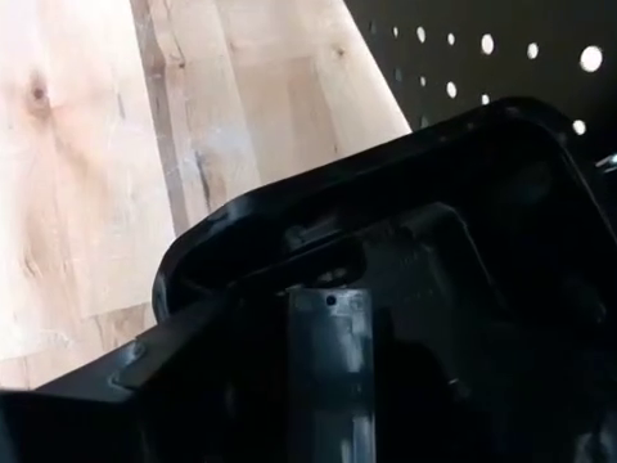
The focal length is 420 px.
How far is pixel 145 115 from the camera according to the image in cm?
20.0

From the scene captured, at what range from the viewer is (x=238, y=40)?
0.707 ft

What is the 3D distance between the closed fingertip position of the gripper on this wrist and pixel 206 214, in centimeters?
10.4

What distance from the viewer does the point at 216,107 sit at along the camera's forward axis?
0.673ft

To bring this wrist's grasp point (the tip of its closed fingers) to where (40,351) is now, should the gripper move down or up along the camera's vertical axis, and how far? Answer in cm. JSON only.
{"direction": "down", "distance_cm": 3.1}

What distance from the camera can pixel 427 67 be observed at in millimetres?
186

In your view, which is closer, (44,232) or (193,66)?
(44,232)

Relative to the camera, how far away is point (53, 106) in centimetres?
19.7

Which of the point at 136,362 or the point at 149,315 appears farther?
the point at 149,315

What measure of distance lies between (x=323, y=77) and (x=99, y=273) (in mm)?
144

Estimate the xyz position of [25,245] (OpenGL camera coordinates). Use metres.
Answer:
(-0.124, -0.006, -0.180)

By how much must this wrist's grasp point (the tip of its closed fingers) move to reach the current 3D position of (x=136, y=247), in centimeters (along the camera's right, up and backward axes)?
(-8.7, 1.2, -7.5)

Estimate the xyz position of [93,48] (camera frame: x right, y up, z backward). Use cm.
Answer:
(-10.8, 9.2, -20.6)

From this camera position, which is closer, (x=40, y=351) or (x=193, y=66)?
(x=40, y=351)

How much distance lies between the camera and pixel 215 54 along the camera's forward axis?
21.2 cm

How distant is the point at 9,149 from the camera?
18.9 cm

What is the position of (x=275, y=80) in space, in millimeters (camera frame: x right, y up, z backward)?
(-17, 77, -212)

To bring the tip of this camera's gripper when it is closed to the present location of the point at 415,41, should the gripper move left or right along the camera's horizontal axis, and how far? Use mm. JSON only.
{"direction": "right", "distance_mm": 39}

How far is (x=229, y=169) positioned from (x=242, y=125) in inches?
0.94

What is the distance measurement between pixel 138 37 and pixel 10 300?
139 mm

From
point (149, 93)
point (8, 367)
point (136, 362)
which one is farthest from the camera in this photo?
point (149, 93)

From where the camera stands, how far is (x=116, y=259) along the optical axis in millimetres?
182

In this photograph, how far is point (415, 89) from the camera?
0.198 meters

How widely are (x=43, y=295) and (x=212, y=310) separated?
0.128 m

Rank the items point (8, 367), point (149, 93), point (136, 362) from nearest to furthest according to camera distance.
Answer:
point (136, 362) → point (8, 367) → point (149, 93)

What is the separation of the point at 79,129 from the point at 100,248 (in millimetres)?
60

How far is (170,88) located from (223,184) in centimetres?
5.7
